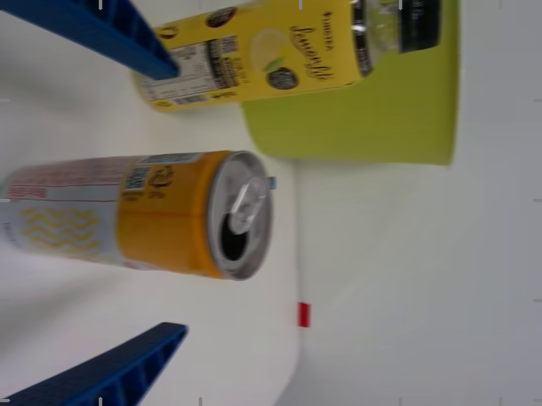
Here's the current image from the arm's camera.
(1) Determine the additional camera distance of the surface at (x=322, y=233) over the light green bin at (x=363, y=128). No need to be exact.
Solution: 21cm, approximately.
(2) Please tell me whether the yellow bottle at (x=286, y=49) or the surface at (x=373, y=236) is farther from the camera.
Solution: The surface at (x=373, y=236) is the farther one.
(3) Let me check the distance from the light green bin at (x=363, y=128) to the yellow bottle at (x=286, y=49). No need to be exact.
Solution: Around 19cm, point to point.
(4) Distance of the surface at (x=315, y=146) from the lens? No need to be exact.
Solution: 40cm from the camera.
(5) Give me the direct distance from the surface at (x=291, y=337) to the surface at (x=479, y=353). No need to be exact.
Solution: Approximately 28cm.
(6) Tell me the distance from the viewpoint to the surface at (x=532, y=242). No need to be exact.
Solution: About 43cm.
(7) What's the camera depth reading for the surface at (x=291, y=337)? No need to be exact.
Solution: It's about 57cm away.
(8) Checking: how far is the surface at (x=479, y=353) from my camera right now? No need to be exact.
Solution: 47cm or so.
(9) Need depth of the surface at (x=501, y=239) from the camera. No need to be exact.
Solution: Approximately 45cm.
